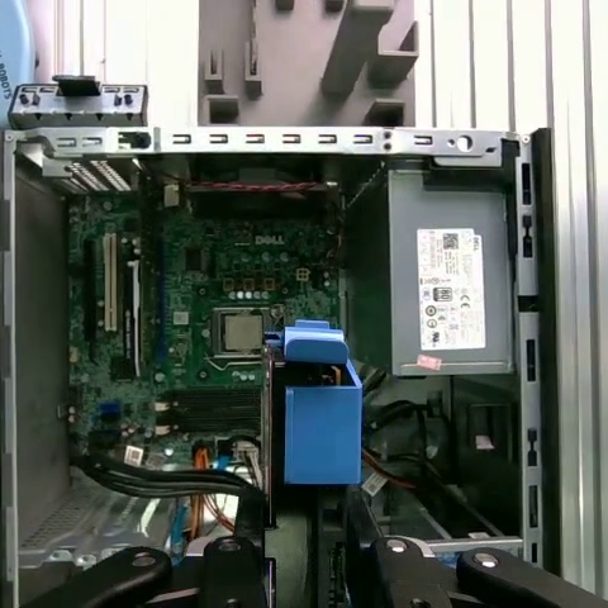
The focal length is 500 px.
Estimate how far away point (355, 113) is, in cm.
47.5
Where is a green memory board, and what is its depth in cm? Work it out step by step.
Pixel: (177, 294)
Edge pixels: (70, 321), (338, 321)
Size in pixels = 338 - 70 = 268 px
True size ≈ 24.0 cm
Depth = focal length · true size / size in pixels = 500 · 24.0 / 268 = 44.8 cm
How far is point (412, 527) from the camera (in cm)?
39.5
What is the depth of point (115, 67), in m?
0.467
